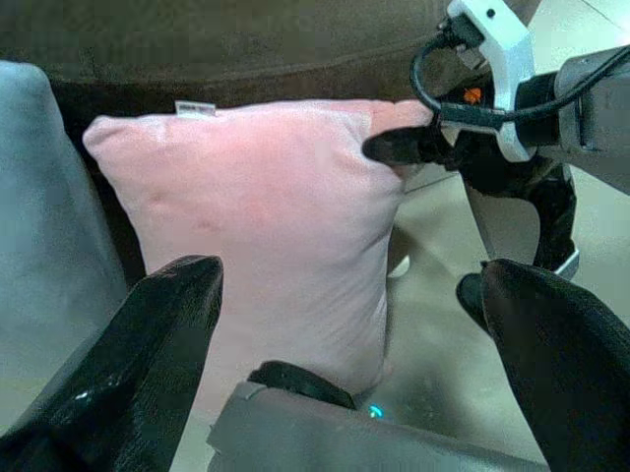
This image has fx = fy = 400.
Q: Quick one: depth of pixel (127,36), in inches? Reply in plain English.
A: Approximately 11.5 inches.
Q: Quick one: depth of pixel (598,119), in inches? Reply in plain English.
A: Approximately 8.8 inches.
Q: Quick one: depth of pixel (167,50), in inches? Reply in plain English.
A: Approximately 11.7 inches.
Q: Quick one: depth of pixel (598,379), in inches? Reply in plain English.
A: Approximately 2.5 inches.
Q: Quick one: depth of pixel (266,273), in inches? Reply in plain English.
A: Approximately 13.0 inches.
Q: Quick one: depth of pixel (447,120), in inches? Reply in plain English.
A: Approximately 8.5 inches.
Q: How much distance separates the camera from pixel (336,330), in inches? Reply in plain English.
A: The camera is 15.2 inches from pixel (336,330).
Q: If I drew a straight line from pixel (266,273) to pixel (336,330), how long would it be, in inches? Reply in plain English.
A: Close to 3.9 inches.
